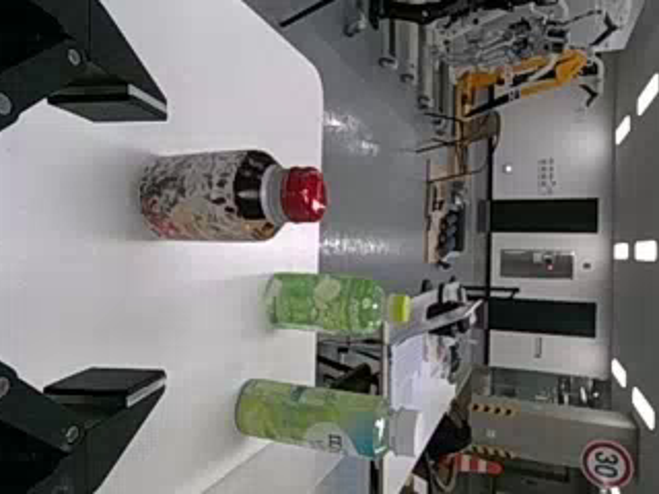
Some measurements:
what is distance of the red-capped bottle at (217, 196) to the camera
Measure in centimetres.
28.7 centimetres
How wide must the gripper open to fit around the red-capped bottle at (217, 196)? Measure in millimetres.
58 millimetres
